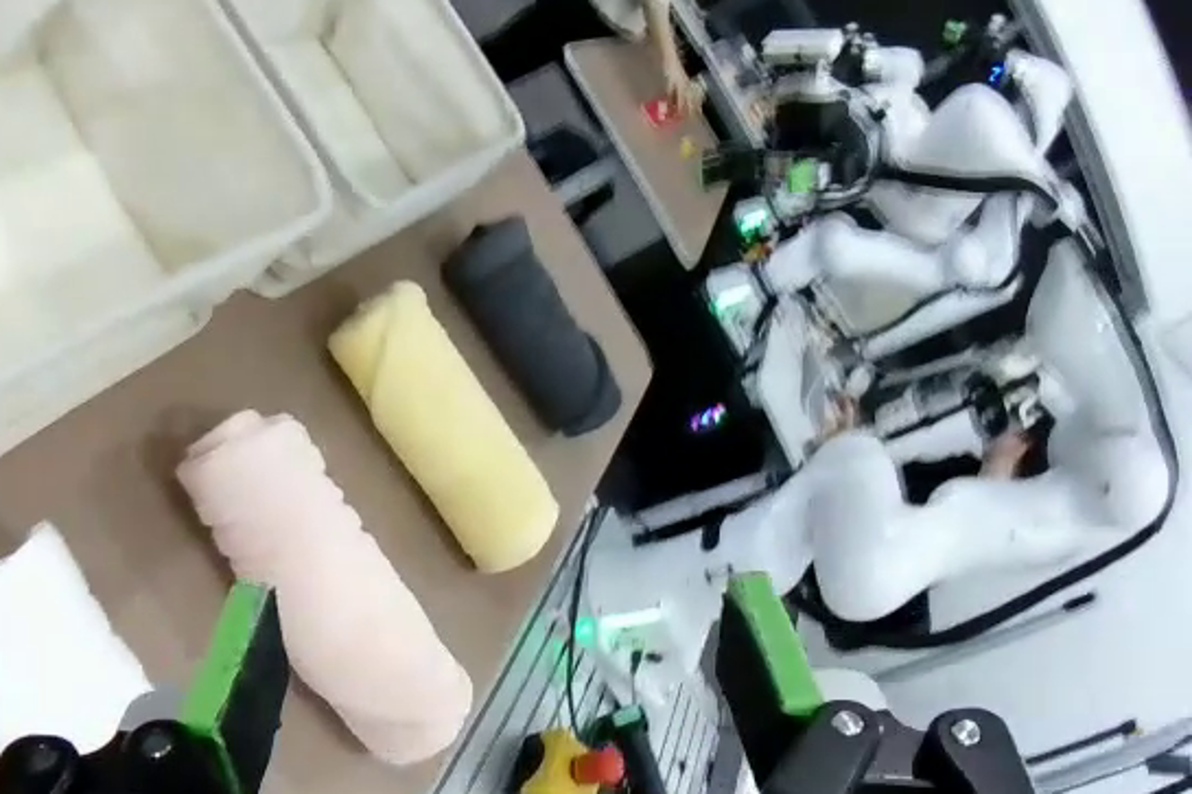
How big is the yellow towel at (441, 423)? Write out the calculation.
Physical span: about 21.1 cm
Opposite edges: (364, 304), (528, 557)
Span in pixels = sqrt((528 - 364)^2 + (557 - 304)^2) = 302 px
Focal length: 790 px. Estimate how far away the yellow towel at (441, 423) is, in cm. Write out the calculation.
Depth = focal length * physical span / span in pixels = 790 * 21.1 / 302 = 55.2 cm
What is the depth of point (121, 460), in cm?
38.5
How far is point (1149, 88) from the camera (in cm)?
266.6
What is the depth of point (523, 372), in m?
0.70
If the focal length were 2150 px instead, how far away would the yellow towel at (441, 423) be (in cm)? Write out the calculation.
Depth = focal length * physical span / span in pixels = 2150 * 21.1 / 302 = 150.2 cm
